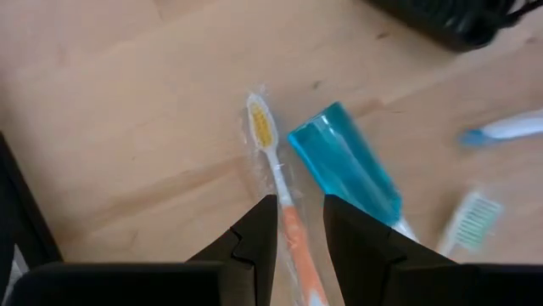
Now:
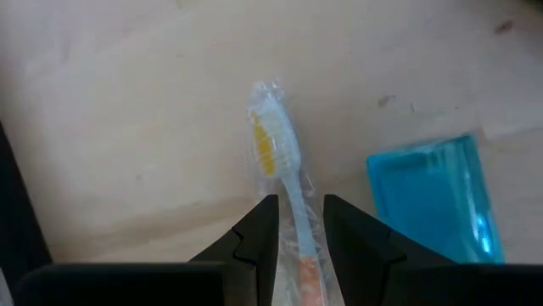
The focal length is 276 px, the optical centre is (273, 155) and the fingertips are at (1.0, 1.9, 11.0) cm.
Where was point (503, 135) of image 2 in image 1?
[392, 102]
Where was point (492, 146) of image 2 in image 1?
[387, 110]
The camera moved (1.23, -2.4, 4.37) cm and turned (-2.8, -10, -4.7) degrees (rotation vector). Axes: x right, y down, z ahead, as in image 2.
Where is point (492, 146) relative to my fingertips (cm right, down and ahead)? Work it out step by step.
Same point in image 1: (387, 110)
Lens distortion: small
Without the rotation = (387, 110) rotated by (2.8, 10, 4.7) degrees = (454, 104)
Shift in y = 104 - 146 = -42 px
Pixels from centre = 104 - 155 = -51 px
Depth = (focal length * move down - pixels from centre * move ahead) / shift = (276 * (-2.4) - (-51) * 4.37) / (-42) = (-662.4 - (-222.87)) / (-42) = -439.53 / (-42) = 10.5 cm
Right of the camera ≈ 8.5 cm
Down from the camera ≈ -0.4 cm
From the fingertips = (right, down, depth) - fingertips = (8.5, -0.4, 10.5) - (1.0, 1.9, 11.0) = (7.5, -2.3, -0.5) cm
Between the fingers? no
